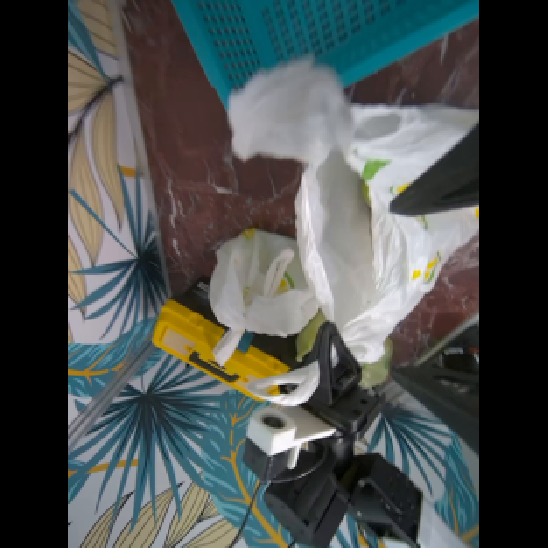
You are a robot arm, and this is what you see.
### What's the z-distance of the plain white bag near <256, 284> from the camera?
~44.2 cm

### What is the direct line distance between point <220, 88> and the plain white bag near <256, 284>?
~28.6 cm

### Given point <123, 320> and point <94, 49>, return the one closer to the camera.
point <94, 49>

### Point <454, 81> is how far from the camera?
~31.4 cm

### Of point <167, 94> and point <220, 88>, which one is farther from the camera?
point <167, 94>

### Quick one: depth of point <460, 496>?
~58.7 cm

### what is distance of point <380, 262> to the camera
~24.5 cm

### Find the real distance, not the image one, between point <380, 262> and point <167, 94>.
~43.5 cm

